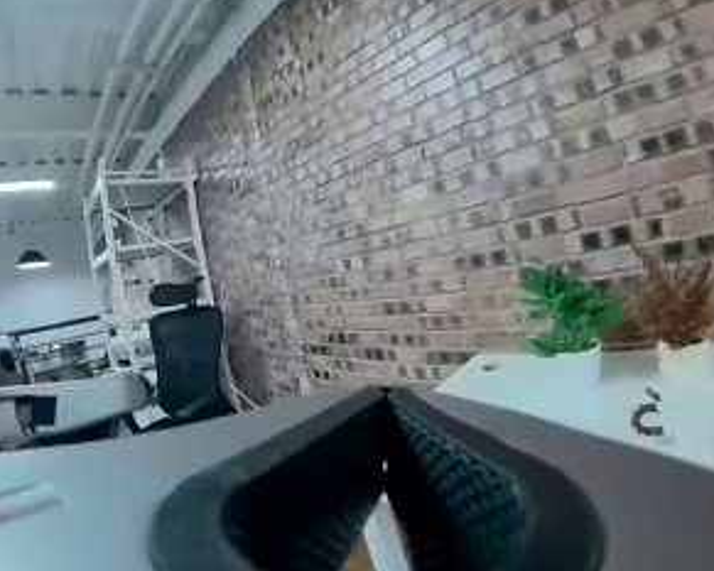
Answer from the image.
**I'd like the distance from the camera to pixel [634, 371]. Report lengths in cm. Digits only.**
69.9

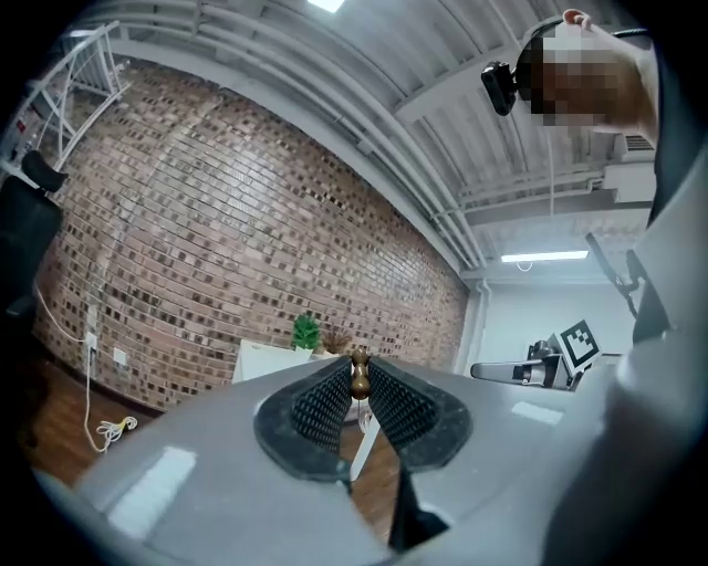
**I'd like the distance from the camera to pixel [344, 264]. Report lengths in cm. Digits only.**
136.3

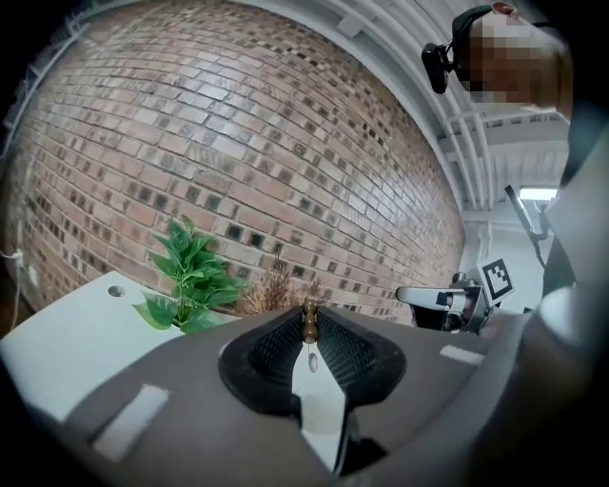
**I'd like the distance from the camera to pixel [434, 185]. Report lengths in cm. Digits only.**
100.8

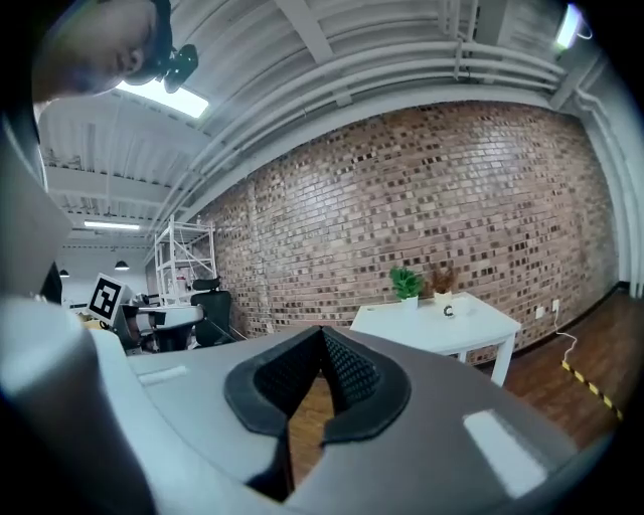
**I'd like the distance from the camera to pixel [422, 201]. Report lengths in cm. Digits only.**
97.5

